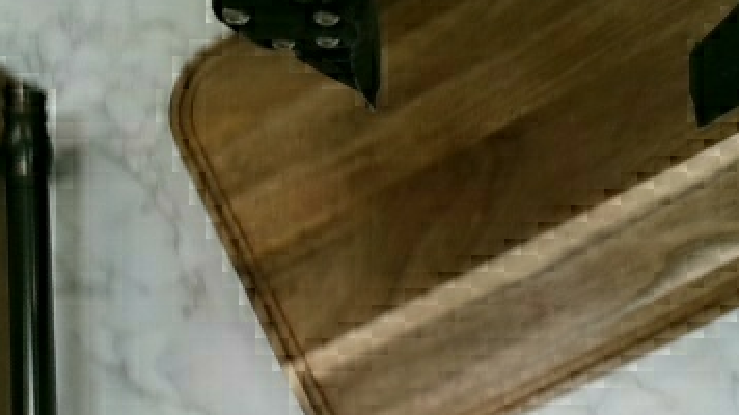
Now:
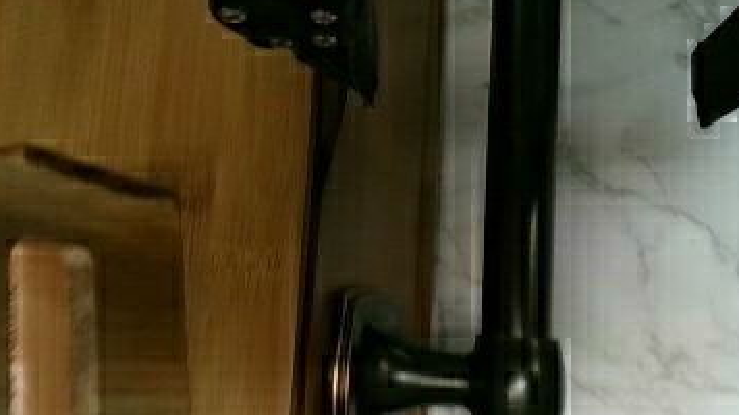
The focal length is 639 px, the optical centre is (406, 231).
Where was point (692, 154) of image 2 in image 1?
[196, 373]
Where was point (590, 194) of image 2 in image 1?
[142, 405]
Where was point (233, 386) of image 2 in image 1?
out of view
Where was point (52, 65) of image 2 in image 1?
out of view
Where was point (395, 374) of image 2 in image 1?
out of view
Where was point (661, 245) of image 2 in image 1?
out of view
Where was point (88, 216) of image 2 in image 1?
out of view
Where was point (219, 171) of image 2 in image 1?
out of view
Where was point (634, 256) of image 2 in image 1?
out of view
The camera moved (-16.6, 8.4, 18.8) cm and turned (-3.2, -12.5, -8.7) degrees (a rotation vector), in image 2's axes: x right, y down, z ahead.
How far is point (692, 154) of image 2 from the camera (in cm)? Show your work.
In image 1: (196, 373)
Lens distortion: small
Without the rotation = (196, 373) rotated by (3.2, 12.5, 8.7) degrees = (328, 309)
Disparity in x = 328 - 692 = -364 px
Pixels from centre = 328 - 406 = -78 px
Depth = (focal length · move right - pixels from centre · move ahead) / disparity = (639 · (-16.6) - (-78) · 18.8) / (-364) = (-10607.4 - (-1466.4)) / (-364) = -9141 / (-364) = 25.1 cm
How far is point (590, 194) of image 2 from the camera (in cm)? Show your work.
In image 1: (142, 405)
Lens distortion: small
Without the rotation = (142, 405) rotated by (3.2, 12.5, 8.7) degrees = (277, 329)
Disparity in x = 277 - 590 = -313 px
Pixels from centre = 277 - 406 = -129 px
Depth = (focal length · move right - pixels from centre · move ahead) / disparity = (639 · (-16.6) - (-129) · 18.8) / (-313) = (-10607.4 - (-2425.2)) / (-313) = -8182.2 / (-313) = 26.1 cm
